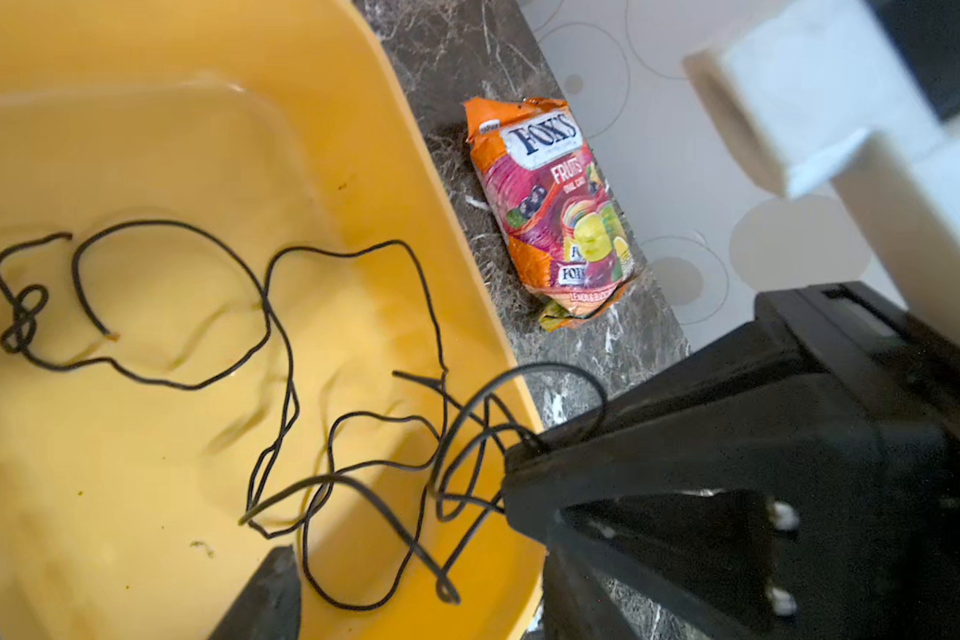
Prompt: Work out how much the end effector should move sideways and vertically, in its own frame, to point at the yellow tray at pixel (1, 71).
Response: 0.128 metres to the left; 0.077 metres up

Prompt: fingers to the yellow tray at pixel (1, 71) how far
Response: roughly 0.183 metres

